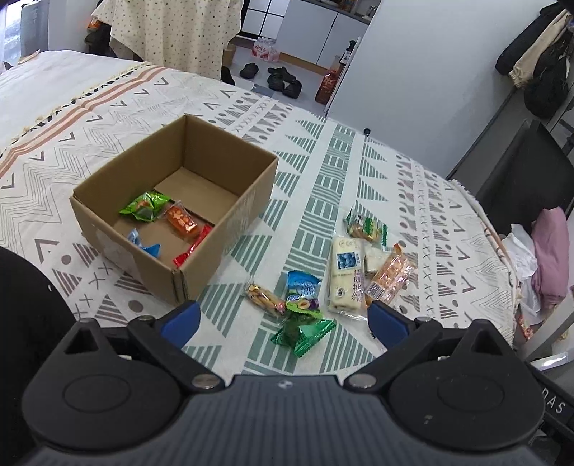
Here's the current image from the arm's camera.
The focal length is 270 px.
[INFO] depth reading for the spot at (253, 186): 26.7 centimeters
[INFO] the spot at (221, 176) observed depth: 36.4 centimeters
[INFO] the spot at (147, 272) vs the spot at (432, 146) farther: The spot at (432, 146)
[INFO] est. distance the spot at (221, 176) to the spot at (365, 359): 30.9 centimeters
[INFO] the spot at (391, 421) distance from viewpoint: 4.4 centimeters
